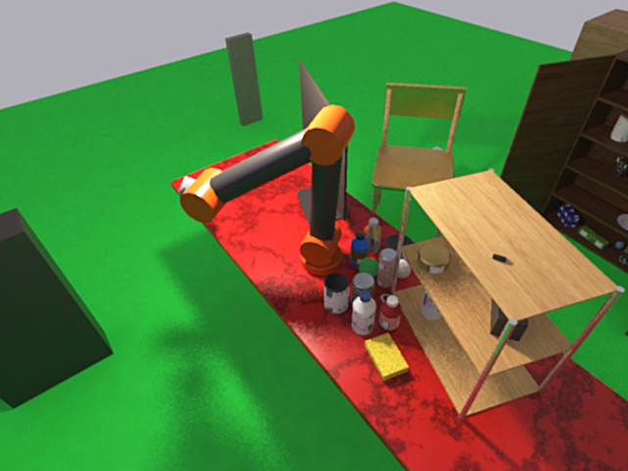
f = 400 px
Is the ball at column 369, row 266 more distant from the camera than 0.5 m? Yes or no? yes
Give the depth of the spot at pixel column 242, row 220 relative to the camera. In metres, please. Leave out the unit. 1.56
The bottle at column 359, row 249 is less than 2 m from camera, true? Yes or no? yes
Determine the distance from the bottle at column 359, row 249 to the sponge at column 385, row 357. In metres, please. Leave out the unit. 0.36
